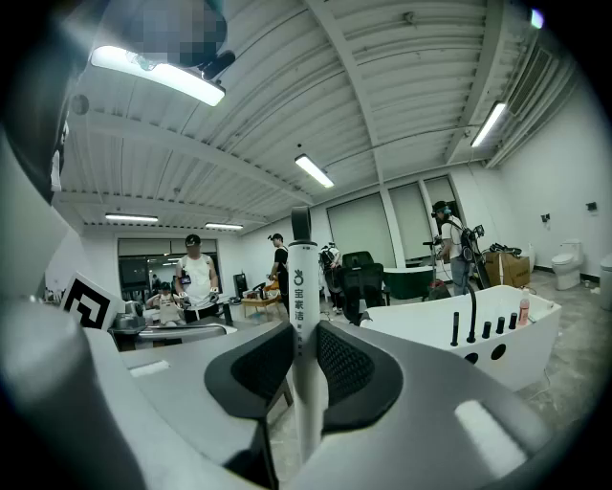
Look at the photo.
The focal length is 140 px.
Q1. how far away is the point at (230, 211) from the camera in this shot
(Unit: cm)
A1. Approximately 360.9 cm

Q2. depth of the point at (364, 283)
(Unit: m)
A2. Approximately 1.411 m

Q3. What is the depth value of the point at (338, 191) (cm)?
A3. Approximately 353.6 cm

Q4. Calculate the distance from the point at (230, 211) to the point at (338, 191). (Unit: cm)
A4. Approximately 291.1 cm

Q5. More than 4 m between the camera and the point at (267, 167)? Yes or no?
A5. No

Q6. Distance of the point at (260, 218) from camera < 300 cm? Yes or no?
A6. No

